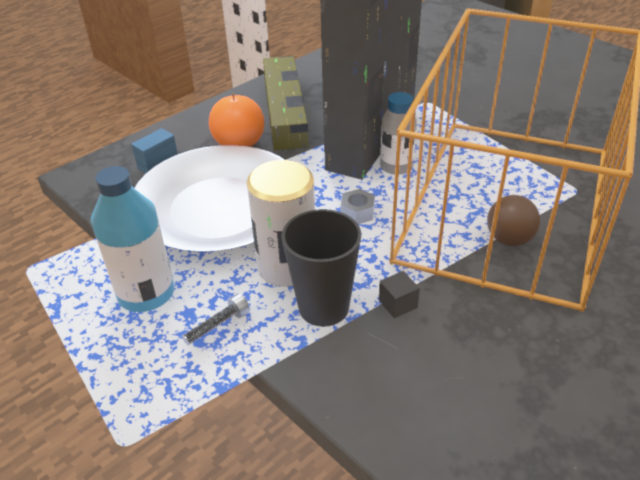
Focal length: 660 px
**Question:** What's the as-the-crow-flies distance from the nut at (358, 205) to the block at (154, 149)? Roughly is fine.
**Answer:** Approximately 0.27 meters.

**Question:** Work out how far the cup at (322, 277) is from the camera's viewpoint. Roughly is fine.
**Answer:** Approximately 0.60 meters.

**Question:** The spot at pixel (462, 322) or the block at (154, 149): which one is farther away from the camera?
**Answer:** The block at (154, 149).

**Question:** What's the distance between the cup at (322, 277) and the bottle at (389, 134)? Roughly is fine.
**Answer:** Approximately 0.28 meters.

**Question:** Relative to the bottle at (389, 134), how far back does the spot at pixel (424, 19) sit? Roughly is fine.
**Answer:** Approximately 0.39 meters.

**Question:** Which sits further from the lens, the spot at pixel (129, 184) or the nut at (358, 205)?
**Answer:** The nut at (358, 205).

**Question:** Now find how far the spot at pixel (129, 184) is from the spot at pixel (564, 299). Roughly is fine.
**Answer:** Approximately 0.45 meters.

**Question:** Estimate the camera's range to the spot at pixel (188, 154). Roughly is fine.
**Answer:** Approximately 0.85 meters.

